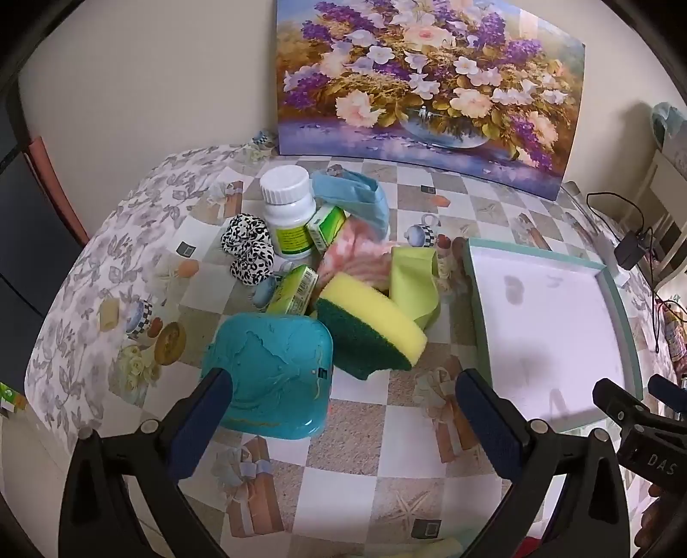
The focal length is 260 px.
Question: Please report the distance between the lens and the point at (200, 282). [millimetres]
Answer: 296 millimetres.

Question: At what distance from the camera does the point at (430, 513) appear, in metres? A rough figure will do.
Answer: 0.16 metres.

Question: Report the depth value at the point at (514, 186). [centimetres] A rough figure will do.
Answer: 42 centimetres.

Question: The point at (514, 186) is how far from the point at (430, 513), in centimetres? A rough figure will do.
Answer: 56 centimetres.

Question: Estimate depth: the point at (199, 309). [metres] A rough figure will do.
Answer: 0.28 metres.

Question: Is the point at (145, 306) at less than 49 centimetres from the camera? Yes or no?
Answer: Yes.

